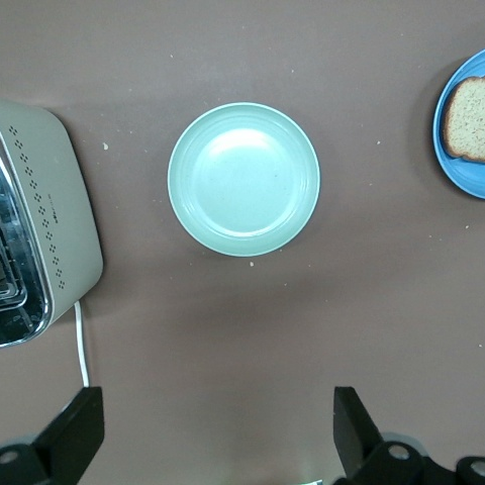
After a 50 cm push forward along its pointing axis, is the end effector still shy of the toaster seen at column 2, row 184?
No.

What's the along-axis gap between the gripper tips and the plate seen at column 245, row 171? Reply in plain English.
Looking down the gripper's axis, the fingertips are behind the plate seen at column 245, row 171 by 373 mm.

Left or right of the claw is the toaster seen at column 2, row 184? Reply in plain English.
To bring the tool in line with the toaster seen at column 2, row 184, nudge it left.

